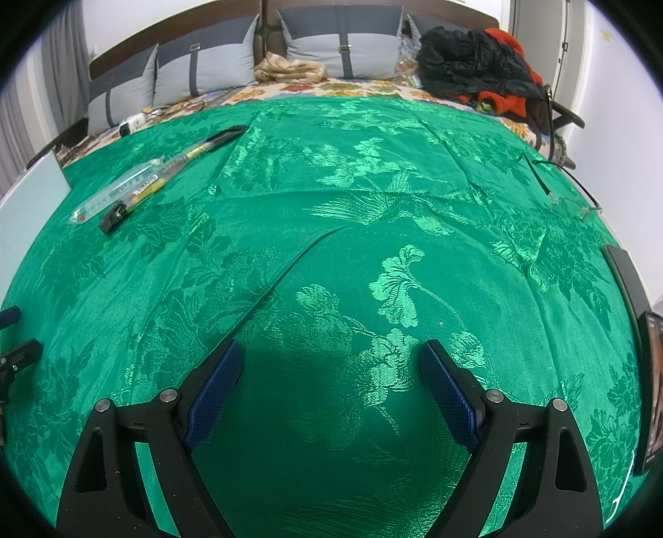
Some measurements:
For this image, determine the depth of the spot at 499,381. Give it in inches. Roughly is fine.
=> Its depth is about 4 inches.
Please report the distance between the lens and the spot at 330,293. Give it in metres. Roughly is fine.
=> Approximately 0.14 metres.
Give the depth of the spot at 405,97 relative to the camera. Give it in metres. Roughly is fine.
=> Depth: 0.68 metres.
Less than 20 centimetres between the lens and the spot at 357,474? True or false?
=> True.
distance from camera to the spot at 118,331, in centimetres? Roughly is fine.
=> I'd say 12 centimetres.
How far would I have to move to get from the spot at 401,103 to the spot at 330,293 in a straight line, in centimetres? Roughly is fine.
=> Close to 43 centimetres.
